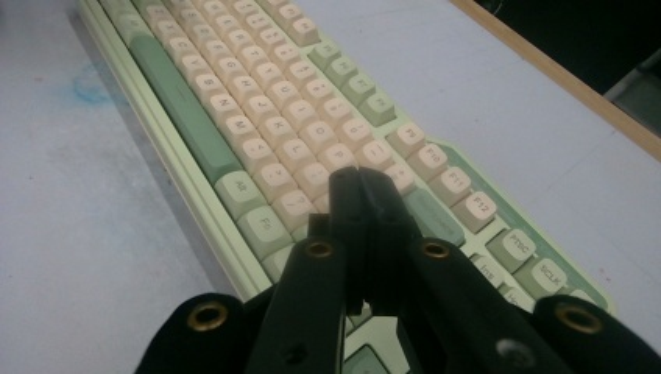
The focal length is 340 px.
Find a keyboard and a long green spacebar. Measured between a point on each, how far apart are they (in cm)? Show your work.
Keyboard: at (265, 112), depth: about 19.5 cm
Long green spacebar: at (212, 151), depth: about 17.3 cm
Gap in the image plane: about 3.4 cm
Depth gap = 19.5 - 17.3 = 2.2 cm
Total distance = sqrt(gap in the image plane^2 + depth gap^2) = sqrt(3.4^2 + 2.2^2) = 4.0 cm
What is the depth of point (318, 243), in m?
0.075
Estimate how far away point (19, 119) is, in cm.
18.9
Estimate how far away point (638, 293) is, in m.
0.224
